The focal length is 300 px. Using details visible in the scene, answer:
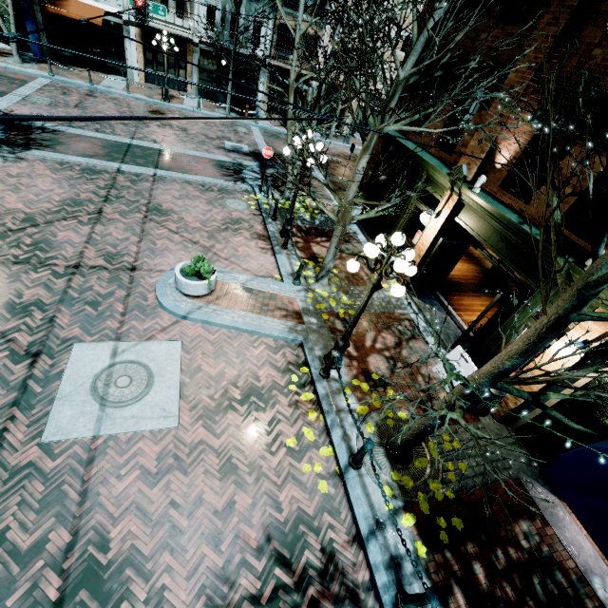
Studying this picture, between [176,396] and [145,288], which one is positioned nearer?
[176,396]

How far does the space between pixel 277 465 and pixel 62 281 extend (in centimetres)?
669

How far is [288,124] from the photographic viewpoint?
1173cm

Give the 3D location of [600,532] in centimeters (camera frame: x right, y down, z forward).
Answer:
(277, 213, 284)

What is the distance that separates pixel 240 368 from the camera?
22.7 feet

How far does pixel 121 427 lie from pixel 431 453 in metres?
6.11

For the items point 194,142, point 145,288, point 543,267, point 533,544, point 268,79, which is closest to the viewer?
point 533,544

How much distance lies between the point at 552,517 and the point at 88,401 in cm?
929

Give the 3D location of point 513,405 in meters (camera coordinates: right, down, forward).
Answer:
(4.93, 2.38, 7.15)

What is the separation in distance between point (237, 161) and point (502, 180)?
1288cm

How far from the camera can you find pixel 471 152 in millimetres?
8219

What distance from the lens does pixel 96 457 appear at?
4.96 m

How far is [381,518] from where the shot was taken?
5281 mm

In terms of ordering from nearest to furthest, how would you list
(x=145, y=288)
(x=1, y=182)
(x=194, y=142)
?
(x=145, y=288)
(x=1, y=182)
(x=194, y=142)

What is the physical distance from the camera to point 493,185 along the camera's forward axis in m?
7.88

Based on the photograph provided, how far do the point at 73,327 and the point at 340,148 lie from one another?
23.3m

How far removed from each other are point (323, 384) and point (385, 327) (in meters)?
3.15

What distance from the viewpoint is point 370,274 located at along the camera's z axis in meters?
11.2

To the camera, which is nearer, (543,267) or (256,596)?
(256,596)

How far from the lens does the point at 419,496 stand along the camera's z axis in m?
5.71

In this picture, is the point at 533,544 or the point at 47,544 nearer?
the point at 47,544

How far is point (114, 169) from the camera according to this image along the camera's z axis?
12125 mm

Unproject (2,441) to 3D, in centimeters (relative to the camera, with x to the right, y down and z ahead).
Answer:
(-476, 216, 479)
